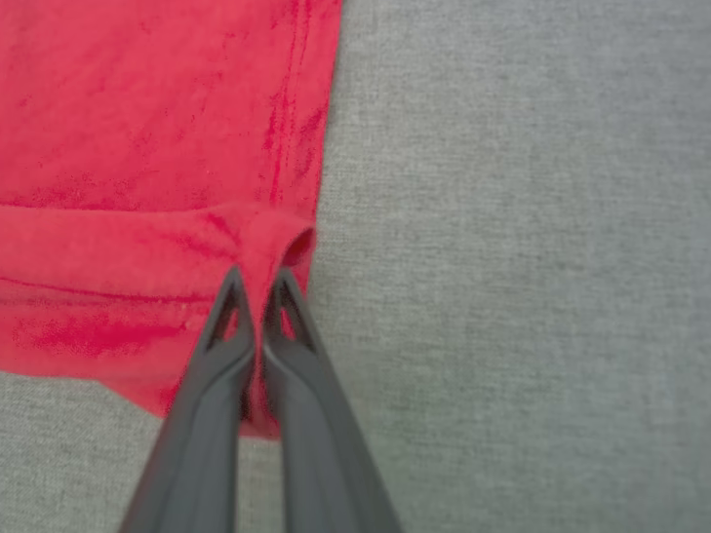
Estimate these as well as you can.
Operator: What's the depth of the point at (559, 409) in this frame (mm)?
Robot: 155 mm or so.
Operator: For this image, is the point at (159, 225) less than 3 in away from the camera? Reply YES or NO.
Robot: NO
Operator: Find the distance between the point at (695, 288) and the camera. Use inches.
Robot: About 6.6 in.
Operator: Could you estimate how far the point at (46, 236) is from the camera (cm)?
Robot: Depth: 14.3 cm.
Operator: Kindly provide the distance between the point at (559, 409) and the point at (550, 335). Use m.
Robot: Straight line: 0.022 m.
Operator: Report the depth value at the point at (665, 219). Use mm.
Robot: About 173 mm.
